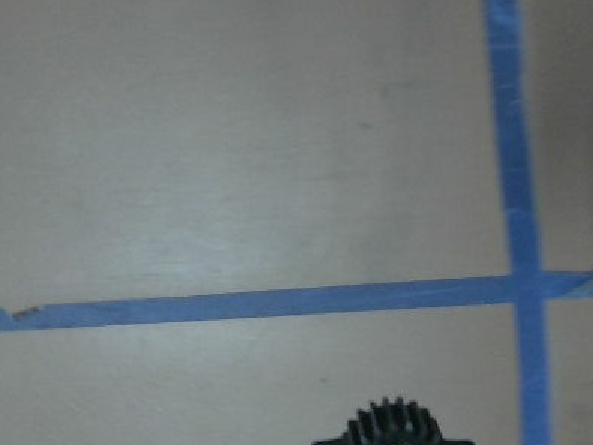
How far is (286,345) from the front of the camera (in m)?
0.250

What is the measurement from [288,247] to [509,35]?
3.88 inches

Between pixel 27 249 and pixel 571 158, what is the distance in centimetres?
19.1

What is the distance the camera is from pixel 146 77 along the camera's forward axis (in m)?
0.228

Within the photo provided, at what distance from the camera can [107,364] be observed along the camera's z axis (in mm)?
270

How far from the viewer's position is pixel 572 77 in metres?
0.199

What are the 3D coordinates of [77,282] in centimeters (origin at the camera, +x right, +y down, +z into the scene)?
(-8.0, 2.2, 26.0)

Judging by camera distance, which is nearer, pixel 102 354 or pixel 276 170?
pixel 276 170

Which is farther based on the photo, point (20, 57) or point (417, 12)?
point (20, 57)

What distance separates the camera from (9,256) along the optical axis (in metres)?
0.262

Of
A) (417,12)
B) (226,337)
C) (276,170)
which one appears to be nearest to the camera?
(417,12)

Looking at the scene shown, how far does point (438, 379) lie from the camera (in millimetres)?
242

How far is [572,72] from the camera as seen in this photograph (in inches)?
7.81

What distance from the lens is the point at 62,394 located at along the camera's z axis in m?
0.279

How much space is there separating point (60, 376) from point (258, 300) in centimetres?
9.0

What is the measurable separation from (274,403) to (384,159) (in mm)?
103

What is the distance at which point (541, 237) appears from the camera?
217 mm

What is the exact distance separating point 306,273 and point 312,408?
0.055 m

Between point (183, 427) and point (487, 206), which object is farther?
point (183, 427)

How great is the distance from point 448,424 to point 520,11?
0.472ft

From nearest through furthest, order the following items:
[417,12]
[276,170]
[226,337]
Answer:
[417,12] < [276,170] < [226,337]

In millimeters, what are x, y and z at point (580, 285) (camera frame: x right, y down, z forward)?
(92, 20, 219)

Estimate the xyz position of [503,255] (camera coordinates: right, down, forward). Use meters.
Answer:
(0.068, 0.011, 0.221)
